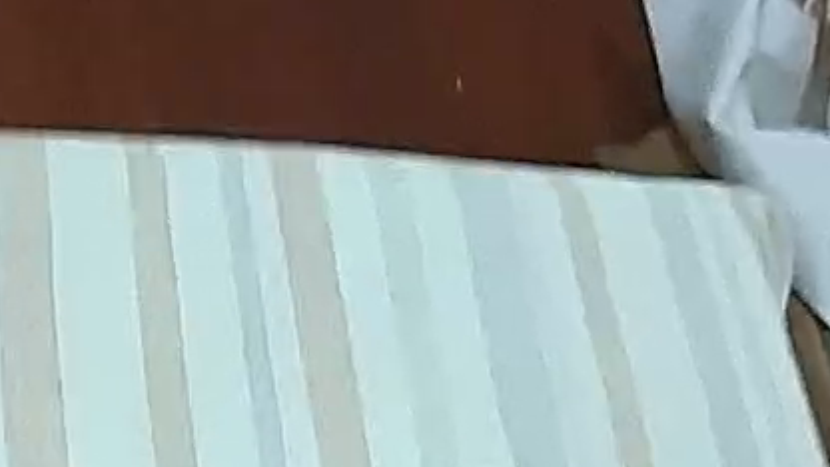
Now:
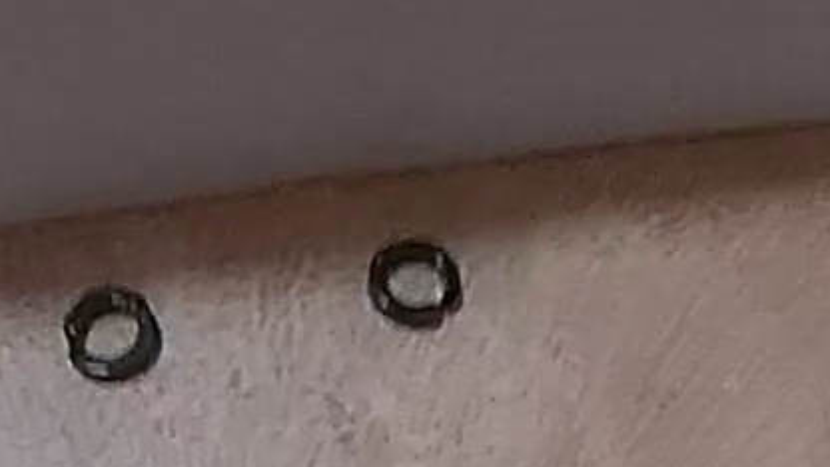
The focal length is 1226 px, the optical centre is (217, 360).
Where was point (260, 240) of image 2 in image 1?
out of view
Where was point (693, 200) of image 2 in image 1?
out of view
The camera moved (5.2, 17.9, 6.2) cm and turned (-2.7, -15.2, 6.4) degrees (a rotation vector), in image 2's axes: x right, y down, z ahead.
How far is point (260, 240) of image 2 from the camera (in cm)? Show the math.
In image 1: out of view, so can't triangulate
Depth ≈ 18.4 cm
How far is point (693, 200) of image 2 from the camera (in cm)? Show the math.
In image 1: out of view, so can't triangulate
Depth ≈ 18.5 cm
